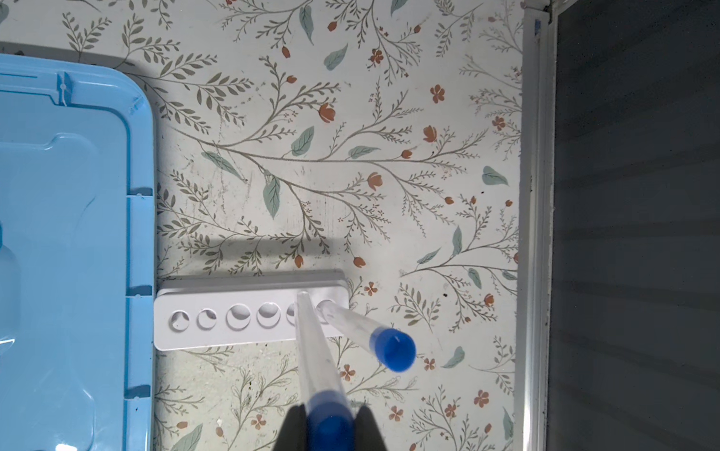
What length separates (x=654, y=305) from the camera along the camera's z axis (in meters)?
0.318

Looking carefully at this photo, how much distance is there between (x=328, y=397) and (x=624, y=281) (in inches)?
14.51

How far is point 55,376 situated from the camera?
0.222 meters

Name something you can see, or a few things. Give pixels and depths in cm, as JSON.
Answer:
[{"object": "blue lid", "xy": [13, 258], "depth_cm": 21.9}, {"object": "white holed rack", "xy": [186, 341], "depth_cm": 21.2}, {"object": "counter", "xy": [385, 159], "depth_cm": 31.9}]

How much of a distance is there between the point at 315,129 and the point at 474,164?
0.167 metres

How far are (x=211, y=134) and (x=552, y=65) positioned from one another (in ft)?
1.331

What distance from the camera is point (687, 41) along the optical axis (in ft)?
1.037

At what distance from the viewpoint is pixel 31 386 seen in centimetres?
21.6

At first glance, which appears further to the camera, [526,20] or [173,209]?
[526,20]

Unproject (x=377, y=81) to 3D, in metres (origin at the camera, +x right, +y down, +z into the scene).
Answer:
(0.014, -0.130, 0.321)

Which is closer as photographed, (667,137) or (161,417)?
(161,417)

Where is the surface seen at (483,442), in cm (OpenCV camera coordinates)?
(12.3, 20.6, 33.0)

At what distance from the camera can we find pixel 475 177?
1.137ft

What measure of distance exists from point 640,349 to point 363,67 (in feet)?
1.188

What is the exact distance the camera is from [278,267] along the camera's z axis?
0.282 meters

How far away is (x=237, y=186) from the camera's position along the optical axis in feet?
0.905

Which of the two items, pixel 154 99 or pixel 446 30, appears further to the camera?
pixel 446 30

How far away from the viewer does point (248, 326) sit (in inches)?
8.90
